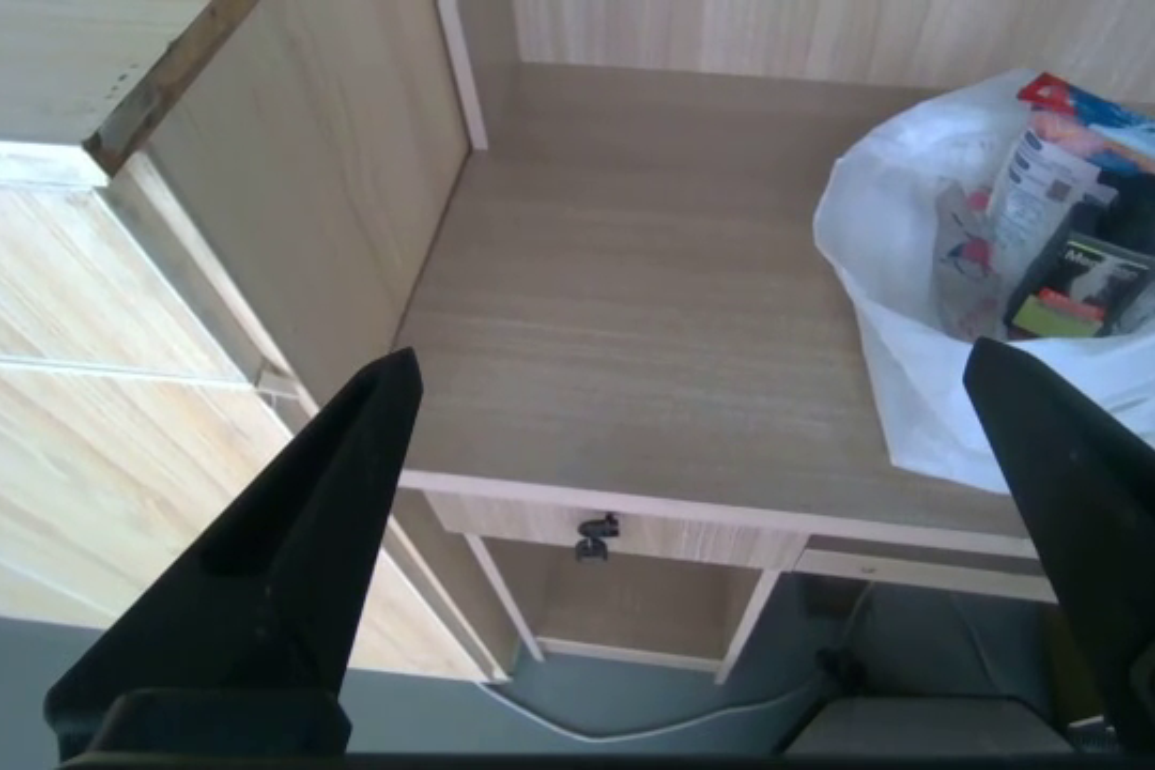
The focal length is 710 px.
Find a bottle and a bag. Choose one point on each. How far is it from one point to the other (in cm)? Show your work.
Bottle: at (1098, 266), depth ≈ 44.3 cm
Bag: at (940, 146), depth ≈ 55.7 cm
Offset across the image ≈ 12.6 cm
Depth offset = 55.7 − 44.3 = 11.4 cm
Total distance = √(offset across the image² + depth offset²) = √(12.6² + 11.4²) = 17.0 cm
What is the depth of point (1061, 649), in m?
1.005
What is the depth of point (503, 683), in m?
1.012
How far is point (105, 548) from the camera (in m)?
0.630
